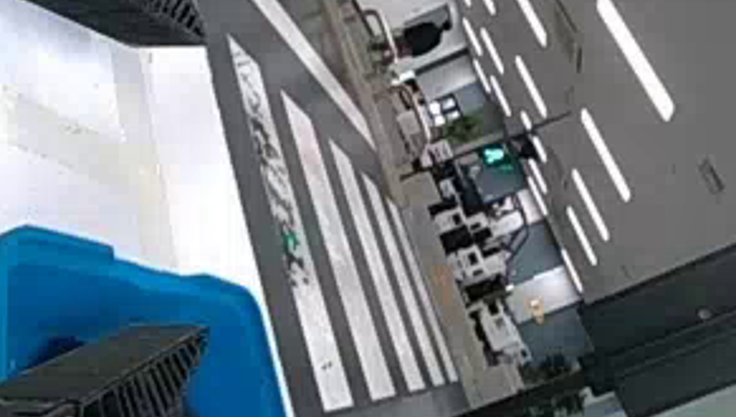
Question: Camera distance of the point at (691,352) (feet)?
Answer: 4.7 feet

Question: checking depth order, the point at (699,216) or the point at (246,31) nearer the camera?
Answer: The point at (246,31)

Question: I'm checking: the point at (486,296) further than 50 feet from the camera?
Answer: No

